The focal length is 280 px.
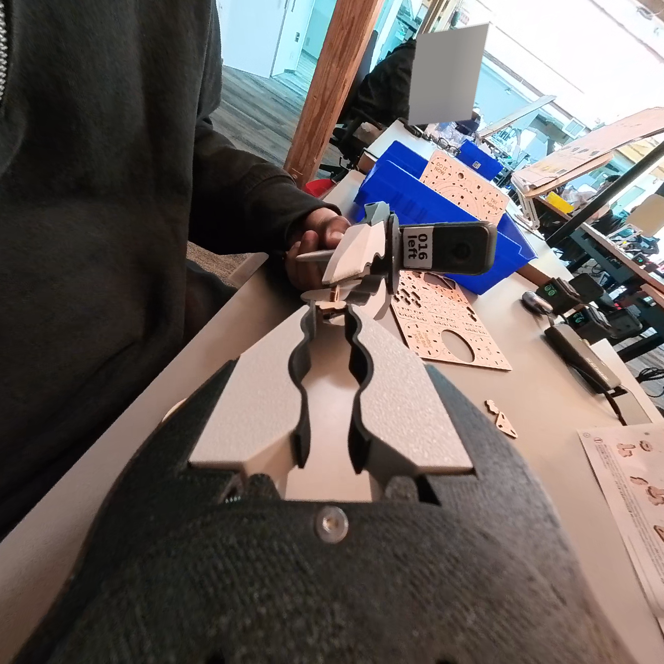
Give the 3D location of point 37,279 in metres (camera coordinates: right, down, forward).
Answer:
(-0.154, -0.027, 0.145)

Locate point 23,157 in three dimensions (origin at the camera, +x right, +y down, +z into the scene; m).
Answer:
(-0.146, -0.083, 0.132)

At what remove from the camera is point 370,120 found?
72.11 inches

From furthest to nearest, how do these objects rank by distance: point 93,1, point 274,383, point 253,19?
point 253,19
point 93,1
point 274,383

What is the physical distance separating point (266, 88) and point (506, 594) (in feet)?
16.231

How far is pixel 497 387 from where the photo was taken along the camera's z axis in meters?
0.347

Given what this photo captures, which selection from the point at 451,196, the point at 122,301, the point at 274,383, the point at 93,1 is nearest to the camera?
the point at 274,383

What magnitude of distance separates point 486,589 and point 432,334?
327mm

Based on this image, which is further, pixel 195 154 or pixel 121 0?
pixel 195 154

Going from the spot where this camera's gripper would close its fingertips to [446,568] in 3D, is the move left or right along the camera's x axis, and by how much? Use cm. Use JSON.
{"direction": "right", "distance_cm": 1.8}

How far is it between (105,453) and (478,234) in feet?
0.963

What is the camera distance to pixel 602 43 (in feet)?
13.196

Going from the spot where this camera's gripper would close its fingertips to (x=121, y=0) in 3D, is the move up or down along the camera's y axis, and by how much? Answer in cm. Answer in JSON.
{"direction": "up", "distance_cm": 15.5}

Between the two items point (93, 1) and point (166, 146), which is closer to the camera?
point (93, 1)

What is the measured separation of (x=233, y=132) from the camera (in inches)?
90.57

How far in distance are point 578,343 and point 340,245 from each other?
0.548m

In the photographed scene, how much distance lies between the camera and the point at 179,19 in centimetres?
17.3

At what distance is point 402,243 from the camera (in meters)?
0.277

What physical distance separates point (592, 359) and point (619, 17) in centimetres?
657.1

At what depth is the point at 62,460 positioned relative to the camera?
0.143m

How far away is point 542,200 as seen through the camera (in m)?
3.367

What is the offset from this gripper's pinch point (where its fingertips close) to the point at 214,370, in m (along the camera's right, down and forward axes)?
(-0.084, 0.042, 0.046)

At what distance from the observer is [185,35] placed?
0.590 feet

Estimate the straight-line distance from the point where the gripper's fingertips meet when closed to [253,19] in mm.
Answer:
5002

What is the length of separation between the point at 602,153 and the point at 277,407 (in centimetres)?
139.5

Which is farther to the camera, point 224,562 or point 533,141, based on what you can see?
point 533,141

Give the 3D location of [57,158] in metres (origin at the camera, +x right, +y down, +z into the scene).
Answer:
(-0.142, -0.090, 0.144)
